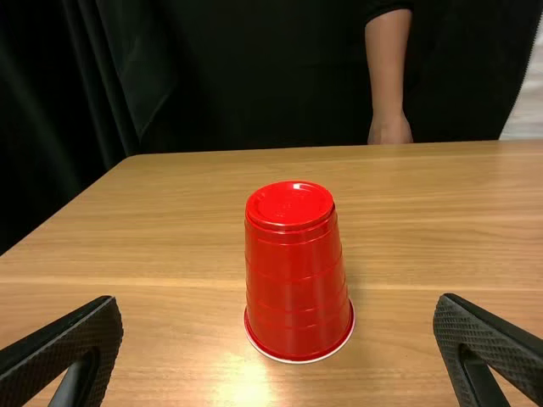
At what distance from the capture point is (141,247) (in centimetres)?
39.6

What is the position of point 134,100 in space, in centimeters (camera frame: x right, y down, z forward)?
(-29.8, -21.7, 70.4)

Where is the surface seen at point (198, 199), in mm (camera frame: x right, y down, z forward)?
(-111, -3, 484)

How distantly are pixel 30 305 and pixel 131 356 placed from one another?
142 millimetres

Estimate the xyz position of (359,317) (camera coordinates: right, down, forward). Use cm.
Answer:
(7.1, 9.7, 27.8)

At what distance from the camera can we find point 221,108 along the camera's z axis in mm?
711

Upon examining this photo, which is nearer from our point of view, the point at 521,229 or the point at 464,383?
the point at 464,383

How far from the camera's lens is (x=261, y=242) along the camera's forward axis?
21.9cm

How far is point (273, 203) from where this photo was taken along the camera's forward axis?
0.767 feet

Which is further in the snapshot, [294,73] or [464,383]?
[294,73]

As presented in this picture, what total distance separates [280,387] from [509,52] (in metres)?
0.647

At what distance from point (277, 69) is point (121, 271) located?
1.598 ft

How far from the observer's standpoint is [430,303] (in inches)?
11.13

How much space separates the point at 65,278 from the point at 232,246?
184 mm

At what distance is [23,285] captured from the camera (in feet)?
1.163

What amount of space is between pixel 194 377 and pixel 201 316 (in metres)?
0.058

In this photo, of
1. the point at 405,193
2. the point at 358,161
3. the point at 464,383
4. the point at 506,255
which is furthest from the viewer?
the point at 358,161

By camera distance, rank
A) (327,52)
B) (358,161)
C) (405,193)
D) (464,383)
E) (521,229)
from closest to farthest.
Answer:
(464,383)
(521,229)
(405,193)
(358,161)
(327,52)

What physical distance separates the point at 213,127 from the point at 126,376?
568mm

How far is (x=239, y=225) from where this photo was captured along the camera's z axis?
416 mm

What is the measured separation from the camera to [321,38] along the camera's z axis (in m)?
0.628

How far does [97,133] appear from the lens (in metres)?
0.734

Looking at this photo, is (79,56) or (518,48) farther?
(79,56)
